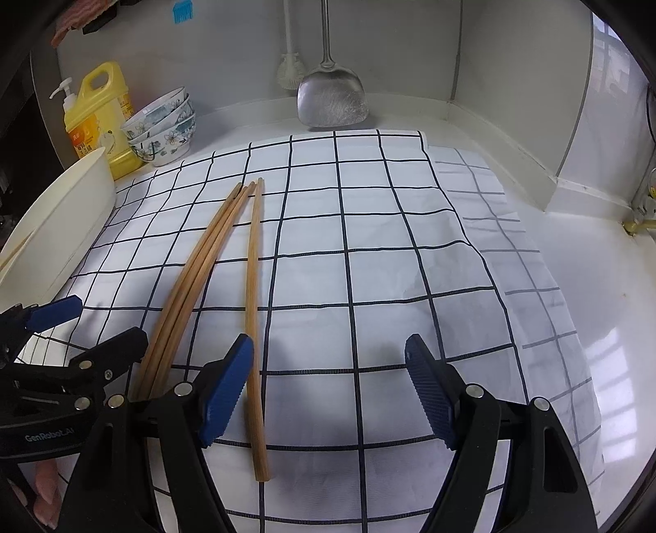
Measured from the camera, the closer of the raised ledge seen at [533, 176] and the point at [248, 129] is the raised ledge seen at [533, 176].
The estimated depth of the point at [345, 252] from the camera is one hundred sixty-five millimetres.
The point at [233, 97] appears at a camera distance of three hundred twelve millimetres.
